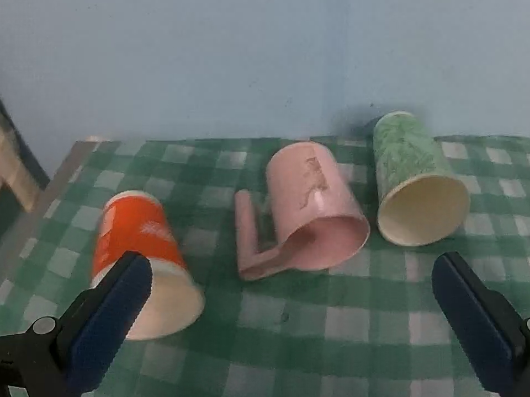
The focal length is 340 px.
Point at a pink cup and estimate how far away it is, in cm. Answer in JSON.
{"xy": [302, 187], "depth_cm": 26.7}
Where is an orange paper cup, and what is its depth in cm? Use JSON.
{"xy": [133, 219], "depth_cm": 24.5}
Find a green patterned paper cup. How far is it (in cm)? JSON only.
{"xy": [422, 202], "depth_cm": 30.0}
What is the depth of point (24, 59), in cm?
34.4
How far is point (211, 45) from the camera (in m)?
0.35
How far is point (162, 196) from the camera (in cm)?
35.0
